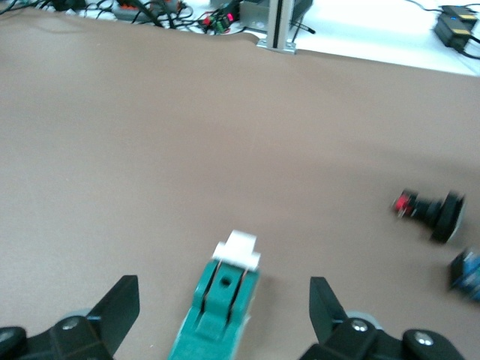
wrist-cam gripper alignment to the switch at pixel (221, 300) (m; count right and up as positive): (-0.005, -0.029)
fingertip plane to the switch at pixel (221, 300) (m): 0.049
